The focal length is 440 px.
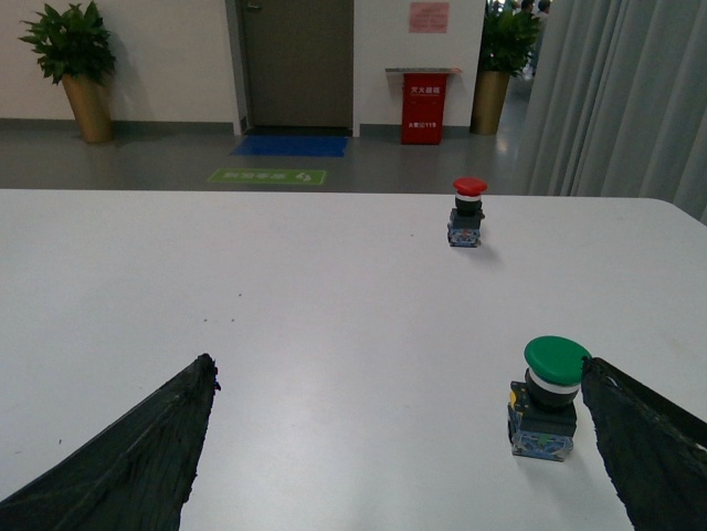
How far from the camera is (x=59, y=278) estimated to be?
461 mm

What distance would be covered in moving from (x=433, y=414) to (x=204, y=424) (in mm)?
242

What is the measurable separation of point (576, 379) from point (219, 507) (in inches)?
8.27

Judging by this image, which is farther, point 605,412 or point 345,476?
point 345,476

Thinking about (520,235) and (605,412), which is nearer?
(605,412)

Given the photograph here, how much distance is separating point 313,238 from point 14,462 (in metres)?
0.348

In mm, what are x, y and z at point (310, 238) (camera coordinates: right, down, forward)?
(-53, -39, 537)

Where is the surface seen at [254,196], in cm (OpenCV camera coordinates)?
(-14.8, -11.0, 64.9)

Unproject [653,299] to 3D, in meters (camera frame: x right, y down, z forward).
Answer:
(0.297, 0.028, 0.433)

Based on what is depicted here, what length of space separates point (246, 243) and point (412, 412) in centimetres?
30.6

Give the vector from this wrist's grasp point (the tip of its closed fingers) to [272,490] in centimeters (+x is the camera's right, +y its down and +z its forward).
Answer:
(-5.7, 10.8, 15.9)

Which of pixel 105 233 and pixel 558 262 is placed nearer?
pixel 558 262

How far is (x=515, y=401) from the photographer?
0.853 feet

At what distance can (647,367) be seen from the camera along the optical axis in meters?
0.352

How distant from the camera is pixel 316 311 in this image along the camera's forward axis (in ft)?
1.352

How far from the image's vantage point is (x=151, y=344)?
371 millimetres

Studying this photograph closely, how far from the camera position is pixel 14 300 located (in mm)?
425

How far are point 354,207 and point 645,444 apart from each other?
54.9 centimetres

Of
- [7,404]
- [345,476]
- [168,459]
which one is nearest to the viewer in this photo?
[168,459]

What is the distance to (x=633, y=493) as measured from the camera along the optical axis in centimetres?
8.3

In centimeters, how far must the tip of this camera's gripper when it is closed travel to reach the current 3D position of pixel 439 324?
30.3

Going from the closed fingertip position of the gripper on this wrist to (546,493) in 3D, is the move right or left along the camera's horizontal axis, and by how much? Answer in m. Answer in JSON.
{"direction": "right", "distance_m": 0.106}

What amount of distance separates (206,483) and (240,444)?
32mm

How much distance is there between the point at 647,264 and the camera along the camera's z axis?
0.490 metres

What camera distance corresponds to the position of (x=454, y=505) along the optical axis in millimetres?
253

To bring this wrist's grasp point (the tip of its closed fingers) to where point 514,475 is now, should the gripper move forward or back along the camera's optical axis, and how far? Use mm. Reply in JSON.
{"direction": "forward", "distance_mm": 169}

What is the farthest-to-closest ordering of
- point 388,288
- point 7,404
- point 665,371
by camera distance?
point 388,288
point 665,371
point 7,404
